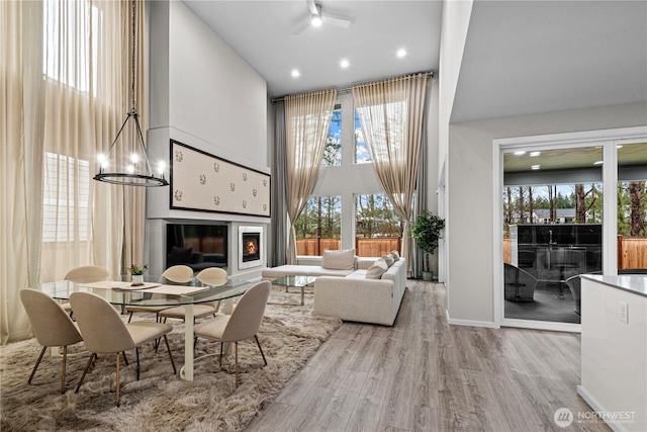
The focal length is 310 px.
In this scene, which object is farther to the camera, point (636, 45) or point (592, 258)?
point (592, 258)

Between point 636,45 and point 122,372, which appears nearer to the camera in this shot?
point 636,45

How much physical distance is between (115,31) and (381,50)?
431 cm

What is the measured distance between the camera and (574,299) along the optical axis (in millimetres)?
3539

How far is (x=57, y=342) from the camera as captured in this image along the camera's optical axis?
2.20 metres

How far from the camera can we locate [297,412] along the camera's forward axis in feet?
6.49

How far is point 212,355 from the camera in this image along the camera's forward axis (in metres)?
2.69

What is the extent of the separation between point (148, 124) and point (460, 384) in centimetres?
493

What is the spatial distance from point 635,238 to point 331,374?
336 cm

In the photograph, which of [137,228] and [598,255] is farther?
[137,228]

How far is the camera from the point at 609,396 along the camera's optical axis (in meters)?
1.87

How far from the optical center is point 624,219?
3244 mm

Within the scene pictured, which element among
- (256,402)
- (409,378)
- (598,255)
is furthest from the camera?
(598,255)

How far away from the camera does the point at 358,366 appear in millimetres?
2627

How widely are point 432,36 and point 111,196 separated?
18.6 feet

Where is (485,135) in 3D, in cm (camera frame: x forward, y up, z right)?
(370, 95, 191)

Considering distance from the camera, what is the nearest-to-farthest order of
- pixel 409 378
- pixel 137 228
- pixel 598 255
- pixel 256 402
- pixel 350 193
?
pixel 256 402 → pixel 409 378 → pixel 598 255 → pixel 137 228 → pixel 350 193

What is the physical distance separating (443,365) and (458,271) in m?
1.42

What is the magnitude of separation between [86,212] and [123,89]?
5.77ft

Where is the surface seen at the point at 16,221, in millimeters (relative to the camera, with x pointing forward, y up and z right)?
(3188, -51, -3122)

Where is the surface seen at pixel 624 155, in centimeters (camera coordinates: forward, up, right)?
(330, 64, 317)

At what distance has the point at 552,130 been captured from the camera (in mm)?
3477

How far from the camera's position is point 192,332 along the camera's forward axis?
7.75 ft
